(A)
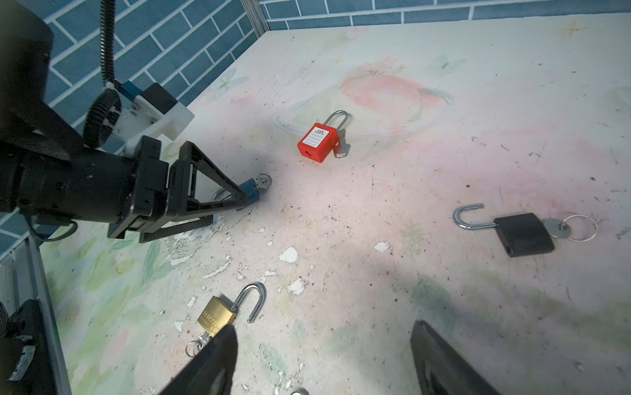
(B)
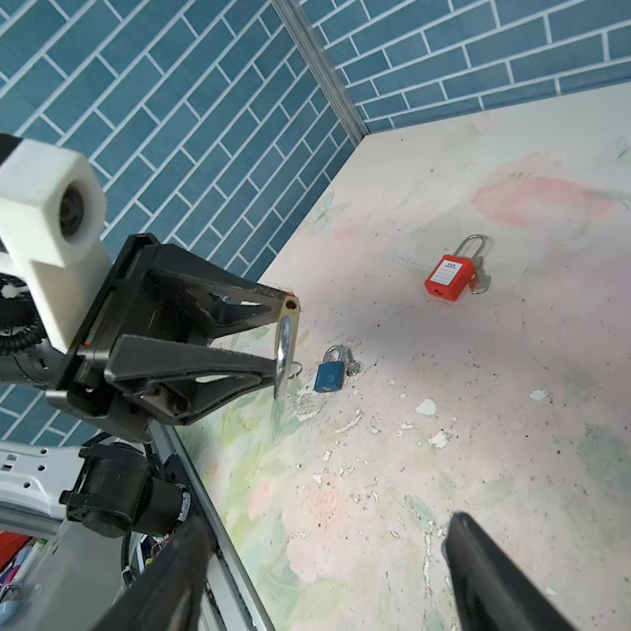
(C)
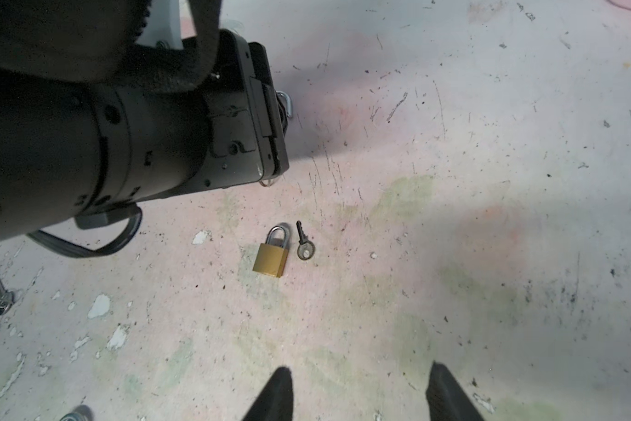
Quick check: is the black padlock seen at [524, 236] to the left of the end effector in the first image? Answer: No.
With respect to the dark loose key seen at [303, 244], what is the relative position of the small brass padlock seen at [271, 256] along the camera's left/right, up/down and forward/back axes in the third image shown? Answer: 2.2 cm to the left / 0.7 cm down / 0.7 cm back.
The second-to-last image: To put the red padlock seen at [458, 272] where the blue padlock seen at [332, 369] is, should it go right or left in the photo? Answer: Left.
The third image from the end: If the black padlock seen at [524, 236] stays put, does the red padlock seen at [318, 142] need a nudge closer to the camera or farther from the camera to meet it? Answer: Closer.
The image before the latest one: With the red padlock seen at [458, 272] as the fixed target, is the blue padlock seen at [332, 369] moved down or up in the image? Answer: Up.
